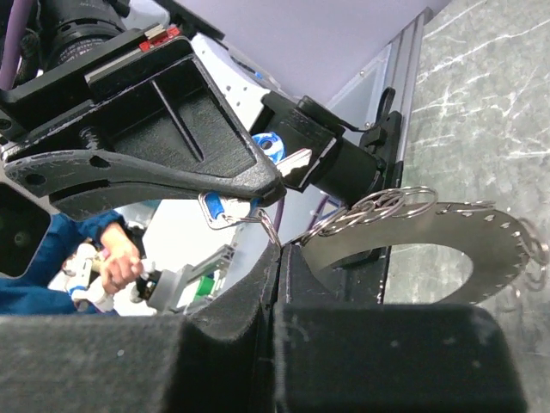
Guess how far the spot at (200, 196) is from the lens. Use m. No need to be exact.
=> Roughly 0.16 m.
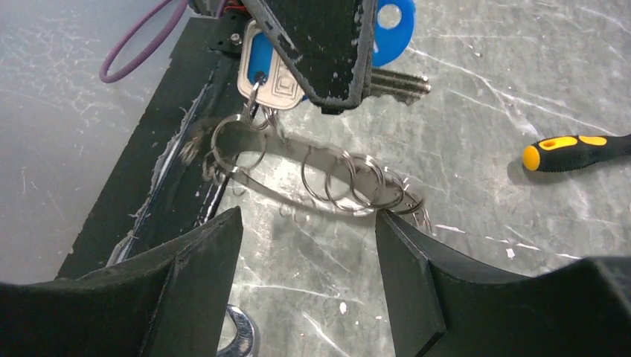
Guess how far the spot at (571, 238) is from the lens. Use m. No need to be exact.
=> Roughly 0.26 m.
